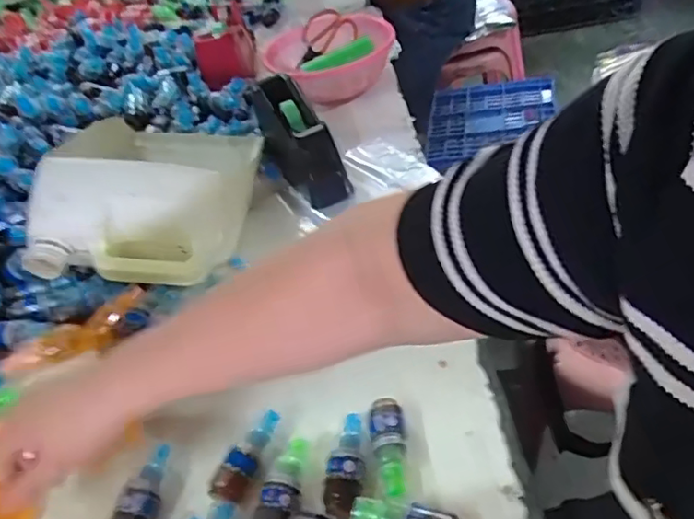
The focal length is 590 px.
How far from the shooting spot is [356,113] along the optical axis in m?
0.905

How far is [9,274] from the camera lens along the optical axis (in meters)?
0.716

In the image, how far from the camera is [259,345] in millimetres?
409

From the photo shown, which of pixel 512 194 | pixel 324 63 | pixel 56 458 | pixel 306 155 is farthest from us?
pixel 324 63

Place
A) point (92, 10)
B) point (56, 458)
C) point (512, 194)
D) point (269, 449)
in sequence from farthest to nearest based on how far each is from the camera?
point (92, 10) → point (269, 449) → point (56, 458) → point (512, 194)

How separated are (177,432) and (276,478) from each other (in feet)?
0.430

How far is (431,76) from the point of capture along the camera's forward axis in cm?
143.1

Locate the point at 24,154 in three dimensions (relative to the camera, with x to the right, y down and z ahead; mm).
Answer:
(-444, -147, 844)

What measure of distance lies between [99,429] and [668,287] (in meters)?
0.391

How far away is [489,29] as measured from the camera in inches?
56.78

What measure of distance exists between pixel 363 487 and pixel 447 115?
917 millimetres

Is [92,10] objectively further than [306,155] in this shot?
Yes

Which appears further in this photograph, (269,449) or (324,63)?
(324,63)

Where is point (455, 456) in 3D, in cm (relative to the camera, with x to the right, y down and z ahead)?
(8.7, 15.7, 47.2)

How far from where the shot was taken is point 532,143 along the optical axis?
26.8 centimetres

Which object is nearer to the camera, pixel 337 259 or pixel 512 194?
pixel 512 194

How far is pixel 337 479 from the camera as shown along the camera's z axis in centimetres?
44.9

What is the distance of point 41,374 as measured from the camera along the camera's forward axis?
0.632 m

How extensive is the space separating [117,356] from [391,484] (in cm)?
22.2

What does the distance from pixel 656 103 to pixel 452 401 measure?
0.357 metres

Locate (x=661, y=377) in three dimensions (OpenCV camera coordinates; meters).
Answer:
(0.125, 0.047, 0.228)

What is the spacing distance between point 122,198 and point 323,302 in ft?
1.042

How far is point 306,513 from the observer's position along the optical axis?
444 mm
